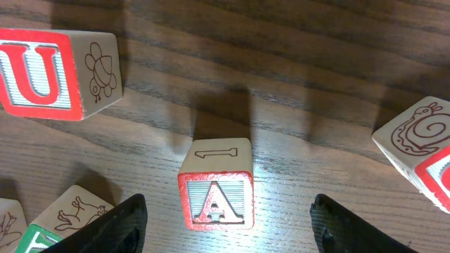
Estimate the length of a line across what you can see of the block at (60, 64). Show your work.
Actual span ≈ 3.0 cm
Edges: (59, 118), (62, 30)
Span in pixels = sqrt((62 - 59)^2 + (118 - 30)^2) = 88 px
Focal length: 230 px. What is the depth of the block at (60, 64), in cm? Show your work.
Depth = focal length * actual span / span in pixels = 230 * 3.0 / 88 = 7.8 cm
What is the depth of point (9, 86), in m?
0.078
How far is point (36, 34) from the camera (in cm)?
7.1
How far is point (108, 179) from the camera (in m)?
0.128
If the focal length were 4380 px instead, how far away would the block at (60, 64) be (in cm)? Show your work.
Depth = focal length * actual span / span in pixels = 4380 * 3.0 / 88 = 149.3 cm
